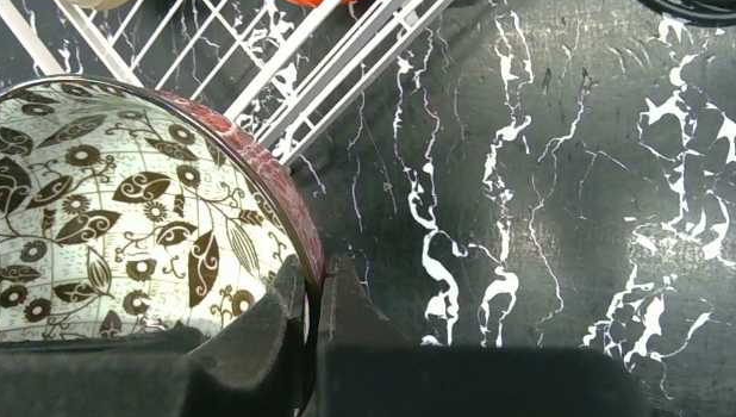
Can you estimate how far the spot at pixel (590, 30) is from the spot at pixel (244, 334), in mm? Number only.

287

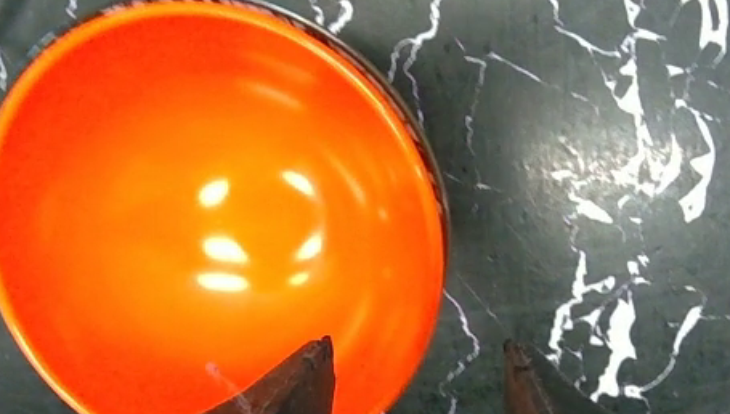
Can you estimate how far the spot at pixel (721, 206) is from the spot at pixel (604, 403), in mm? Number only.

83

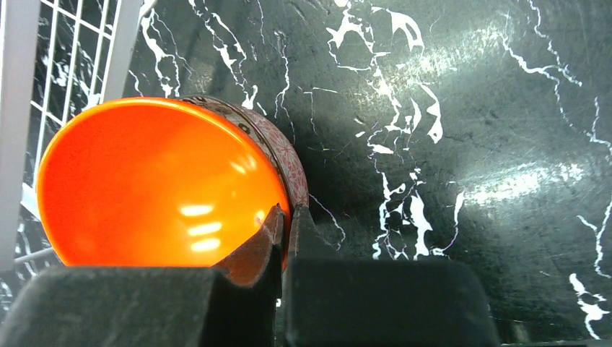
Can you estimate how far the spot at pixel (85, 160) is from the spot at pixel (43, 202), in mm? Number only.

24

